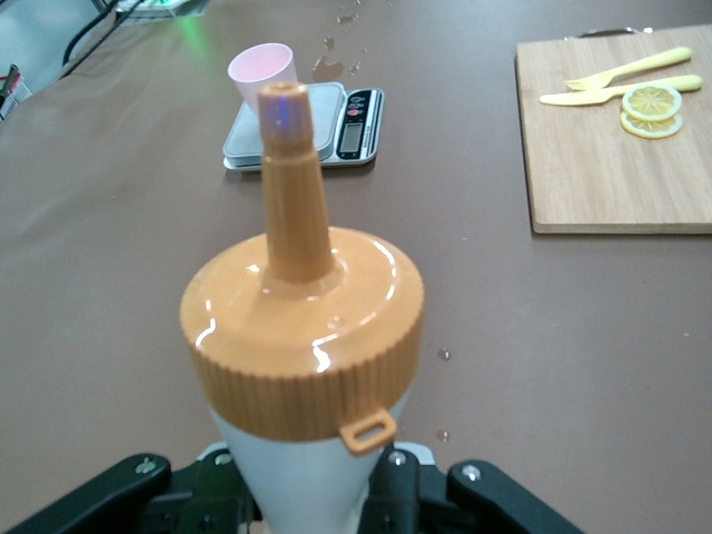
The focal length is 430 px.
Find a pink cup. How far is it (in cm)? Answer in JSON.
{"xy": [263, 63], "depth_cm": 49.8}
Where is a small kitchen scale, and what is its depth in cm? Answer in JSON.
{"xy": [345, 116], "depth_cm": 57.0}
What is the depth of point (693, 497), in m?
0.294
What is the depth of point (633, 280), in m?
0.390
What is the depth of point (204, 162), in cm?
60.5
